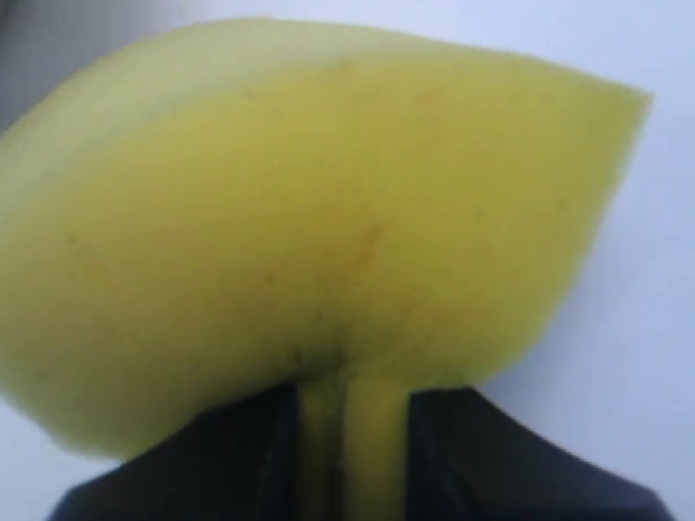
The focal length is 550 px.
Give the depth of the surface at 119,487 relative to the camera. Roughly is fine. Answer: About 62 millimetres.
What's the range from the camera to the surface at 621,452? Roughly is fine. Answer: That's 133 millimetres.
Give the depth of the surface at 688,340 relative to the camera. Roughly is fine. Answer: Its depth is about 125 millimetres.
The surface at 685,486 is how far from the camera? Roughly is fine. Answer: It's 134 millimetres away.
Tell me how far into the scene the surface at 619,364 sits, measured from the camera. Roughly is fine. Answer: The camera is 128 millimetres from the surface at 619,364.
